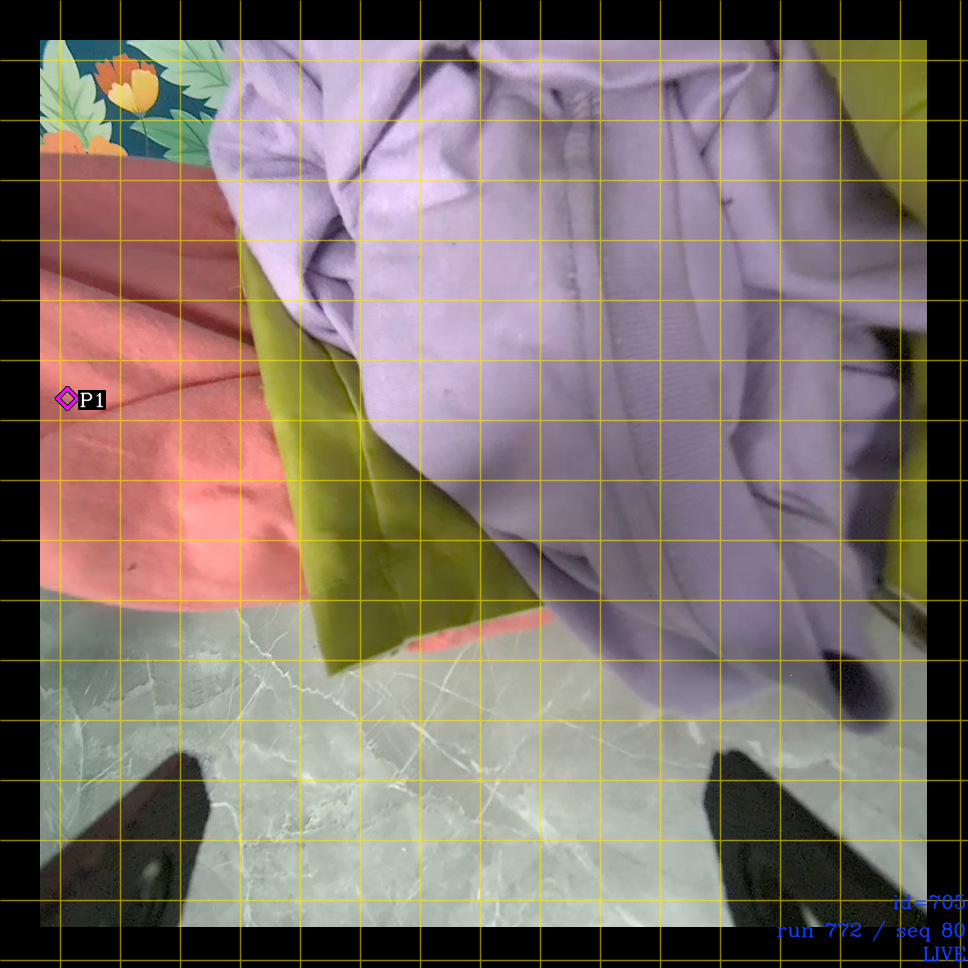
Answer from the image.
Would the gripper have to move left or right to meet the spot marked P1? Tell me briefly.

From what I can see, left.

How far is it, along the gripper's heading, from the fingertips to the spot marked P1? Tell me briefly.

Approx. 6.7 cm.

